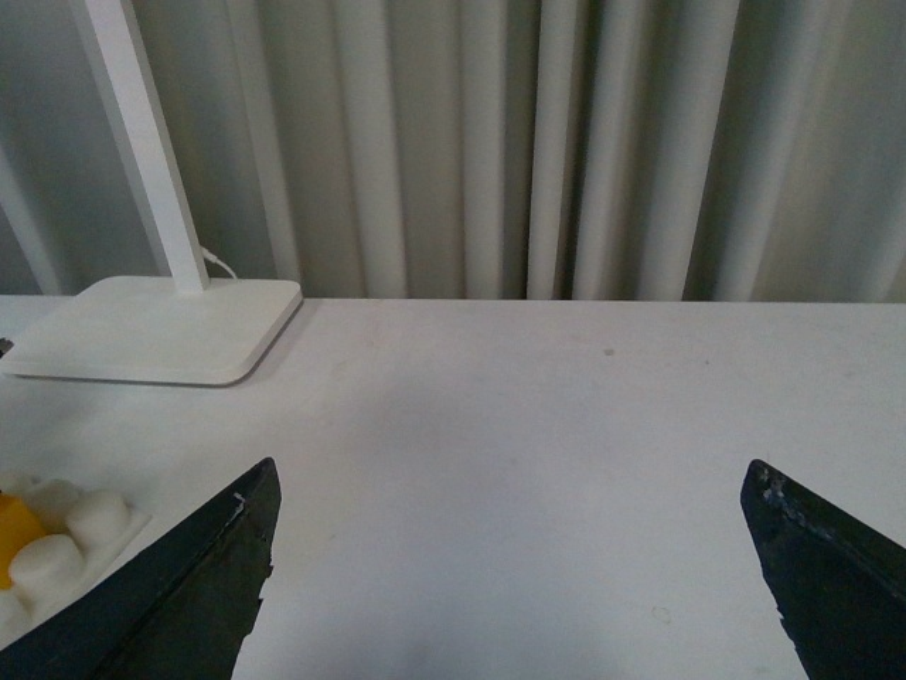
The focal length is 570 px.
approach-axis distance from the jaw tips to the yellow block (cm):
10.5
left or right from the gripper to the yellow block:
left
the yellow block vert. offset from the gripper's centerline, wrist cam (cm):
13.2 down
